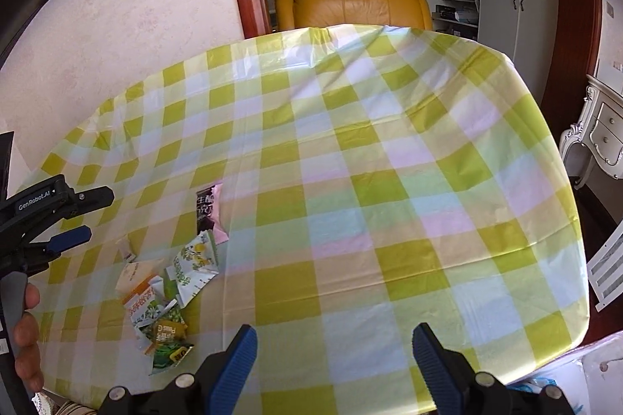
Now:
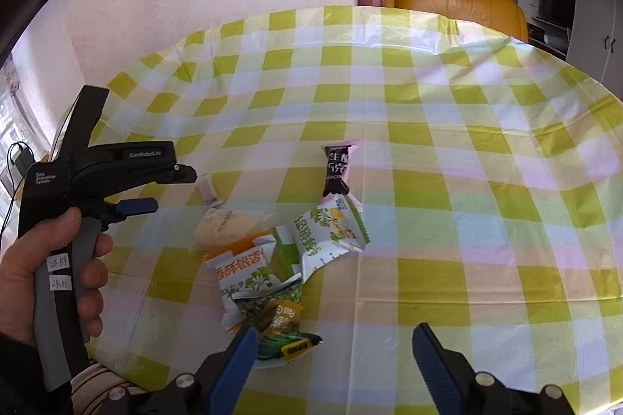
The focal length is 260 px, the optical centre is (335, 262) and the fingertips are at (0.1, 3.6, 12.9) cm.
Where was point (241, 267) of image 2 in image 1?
[141, 303]
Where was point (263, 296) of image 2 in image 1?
[153, 321]
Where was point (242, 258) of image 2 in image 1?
[142, 297]
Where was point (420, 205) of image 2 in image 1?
[277, 219]
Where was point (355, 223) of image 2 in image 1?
[212, 252]
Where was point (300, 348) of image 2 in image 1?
[182, 354]
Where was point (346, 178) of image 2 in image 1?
[215, 214]
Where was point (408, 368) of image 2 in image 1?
[267, 360]
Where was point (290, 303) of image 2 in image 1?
[168, 323]
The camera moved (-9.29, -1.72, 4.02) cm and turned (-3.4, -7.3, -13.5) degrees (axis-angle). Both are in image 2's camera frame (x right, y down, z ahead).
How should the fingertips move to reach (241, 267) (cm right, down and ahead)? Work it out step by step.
In image 1: (141, 303)
Lens distortion: too large to triangulate
Estimated depth ≈ 17.3 cm
Right of the camera ≈ -6.5 cm
Down from the camera ≈ 0.3 cm
Offset = (right, down, depth) - fingertips = (-6.5, 0.3, 17.3) - (0.1, 3.6, 12.9) = (-6.6, -3.3, 4.4) cm
Is that point where the fingertips would close? no
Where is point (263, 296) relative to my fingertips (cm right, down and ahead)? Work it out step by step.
In image 1: (153, 321)
Lens distortion: too large to triangulate
Estimated depth ≈ 16.2 cm
Right of the camera ≈ -4.7 cm
Down from the camera ≈ 2.2 cm
Offset = (right, down, depth) - fingertips = (-4.7, 2.2, 16.2) - (0.1, 3.6, 12.9) = (-4.8, -1.4, 3.3) cm
Is that point where the fingertips would close? no
